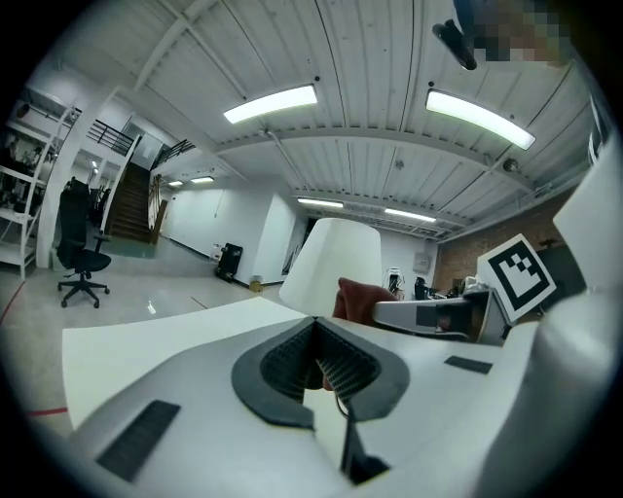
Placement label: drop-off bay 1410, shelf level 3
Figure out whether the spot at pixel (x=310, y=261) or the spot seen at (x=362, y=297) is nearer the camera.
spot seen at (x=362, y=297)

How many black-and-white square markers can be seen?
One

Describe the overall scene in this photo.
A fisheye view shows a large indoor workspace with a white ribbed ceiling and bright rectangular lights. A gripper with dark ridged fingers is in the foreground near a white, lampshade-like object and something reddish-brown. A black office chair, shelving and a staircase are on the left, with a brick wall on the right.

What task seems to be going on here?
Grippers seem to be handling a white, lampshade-like object at a white table.

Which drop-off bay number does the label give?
1410

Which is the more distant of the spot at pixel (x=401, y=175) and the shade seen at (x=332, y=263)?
spot at pixel (x=401, y=175)

